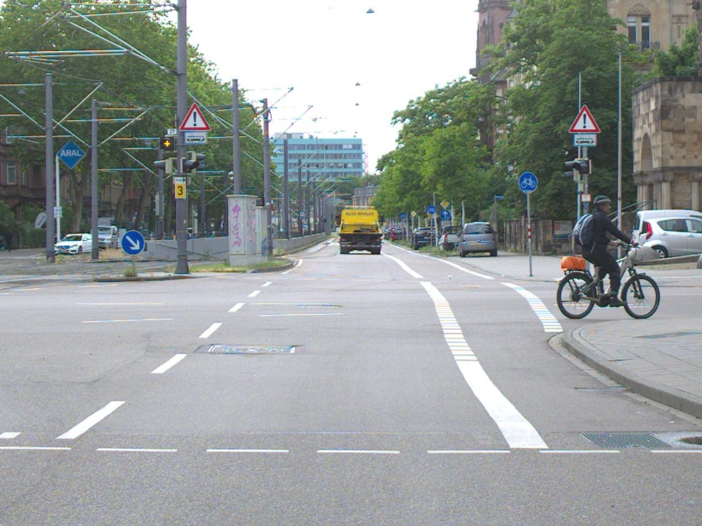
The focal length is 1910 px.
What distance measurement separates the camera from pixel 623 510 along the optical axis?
9789 mm

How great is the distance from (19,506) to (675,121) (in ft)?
209

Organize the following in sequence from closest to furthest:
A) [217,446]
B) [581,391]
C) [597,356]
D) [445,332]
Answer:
[217,446] → [581,391] → [597,356] → [445,332]

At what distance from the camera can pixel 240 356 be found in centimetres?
2171

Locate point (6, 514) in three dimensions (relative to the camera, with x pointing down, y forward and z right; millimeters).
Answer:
(1241, 9539, -1715)

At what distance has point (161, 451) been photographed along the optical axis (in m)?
12.2

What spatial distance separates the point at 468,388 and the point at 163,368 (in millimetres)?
3409

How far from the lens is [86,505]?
9835 mm

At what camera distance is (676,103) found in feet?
235

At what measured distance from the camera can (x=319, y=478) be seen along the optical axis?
11.1 meters

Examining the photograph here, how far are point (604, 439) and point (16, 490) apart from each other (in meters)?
4.59

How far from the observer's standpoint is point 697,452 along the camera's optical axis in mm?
12354

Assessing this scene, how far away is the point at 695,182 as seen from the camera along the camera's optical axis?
72.1 metres

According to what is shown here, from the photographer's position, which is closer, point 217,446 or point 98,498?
point 98,498

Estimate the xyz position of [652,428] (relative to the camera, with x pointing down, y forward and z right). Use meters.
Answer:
(1.20, 13.98, 2.21)

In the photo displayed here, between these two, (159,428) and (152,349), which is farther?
(152,349)

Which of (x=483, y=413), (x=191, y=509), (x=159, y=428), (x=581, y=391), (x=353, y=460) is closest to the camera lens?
(x=191, y=509)

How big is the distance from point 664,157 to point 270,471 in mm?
66971

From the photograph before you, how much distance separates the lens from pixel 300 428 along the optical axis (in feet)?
45.1

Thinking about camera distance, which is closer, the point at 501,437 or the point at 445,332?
the point at 501,437

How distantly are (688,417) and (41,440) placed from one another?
17.1ft

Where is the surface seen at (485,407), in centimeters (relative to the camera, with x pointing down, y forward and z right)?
(119, 1580, 111)

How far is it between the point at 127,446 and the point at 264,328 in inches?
545
